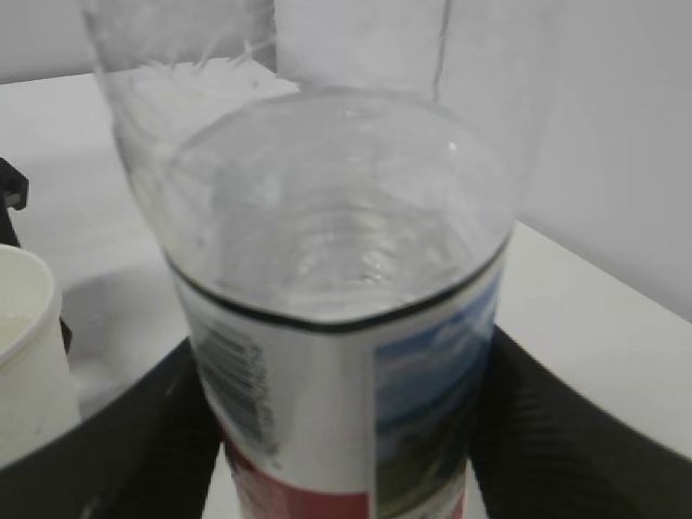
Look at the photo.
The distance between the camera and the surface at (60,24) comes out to 64.5 centimetres.
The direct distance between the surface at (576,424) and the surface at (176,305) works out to 25.8 centimetres.
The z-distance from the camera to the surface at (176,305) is 30.0 centimetres.
